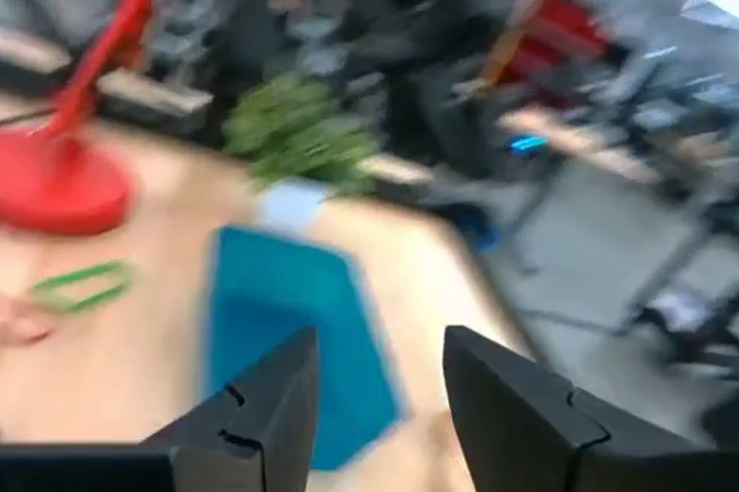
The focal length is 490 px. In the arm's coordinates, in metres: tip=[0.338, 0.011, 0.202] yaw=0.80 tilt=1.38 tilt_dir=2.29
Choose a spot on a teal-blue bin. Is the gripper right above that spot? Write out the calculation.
Teal-blue bin: pixel (285, 289)
Spot straight below the gripper: below the image
Gap right in the image ~ 0.017 m
Gap up in the image ~ 0.284 m
Image right, in the arm's axes = (cos(yaw), sin(yaw)) = (cos(0.80), sin(0.80)) = (0.697, 0.717)
Image up, in the arm's axes = (-sin(yaw), cos(yaw)) = (-0.717, 0.697)
Move = gap right * image right + gap up * image up = 0.017 * (0.697, 0.717) + 0.284 * (-0.717, 0.697) = (-0.192, 0.210) m
Goal = tip + move = (0.338, 0.011) + (-0.192, 0.210) = (0.146, 0.221) m
Distance to move = sqrt((-0.192)**2 + 0.210**2) = 0.285 m
Lined up (within 0.02 m)? 0.285 >= 0.02, so no
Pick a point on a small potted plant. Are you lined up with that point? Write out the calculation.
Small potted plant: pixel (305, 144)
Spot straight below the gripper: below the image
Gap right in the image ~ -0.005 m
Gap up in the image ~ 0.387 m
Image right, in the arm's axes = (cos(yaw), sin(yaw)) = (cos(0.80), sin(0.80)) = (0.697, 0.717)
Image up, in the arm's axes = (-sin(yaw), cos(yaw)) = (-0.717, 0.697)
Move = gap right * image right + gap up * image up = -0.005 * (0.697, 0.717) + 0.387 * (-0.717, 0.697) = (-0.281, 0.266) m
Goal = tip + move = (0.338, 0.011) + (-0.281, 0.266) = (0.057, 0.277) m
Distance to move = sqrt((-0.281)**2 + 0.266**2) = 0.387 m
Lined up (within 0.02 m)? 0.387 >= 0.02, so no
